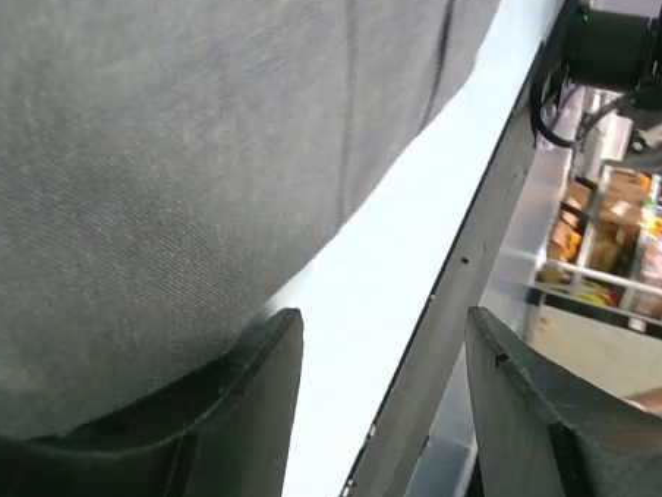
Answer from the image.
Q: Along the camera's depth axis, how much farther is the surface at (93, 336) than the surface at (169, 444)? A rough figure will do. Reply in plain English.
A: Around 33 mm deeper.
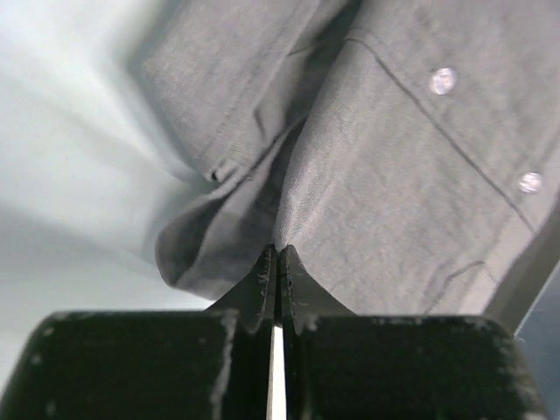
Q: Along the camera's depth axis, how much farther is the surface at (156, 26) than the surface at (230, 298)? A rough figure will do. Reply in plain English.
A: Around 37 mm deeper.
